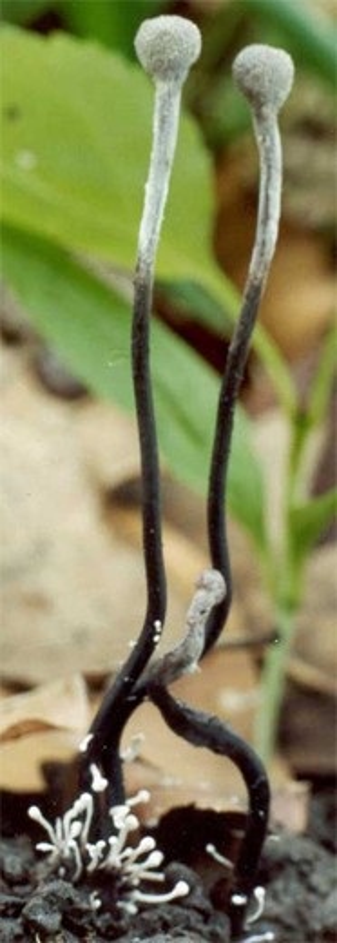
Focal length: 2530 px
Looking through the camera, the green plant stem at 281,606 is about 22 cm away.
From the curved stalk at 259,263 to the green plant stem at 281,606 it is 6 cm.
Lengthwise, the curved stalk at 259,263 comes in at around 4 cm.
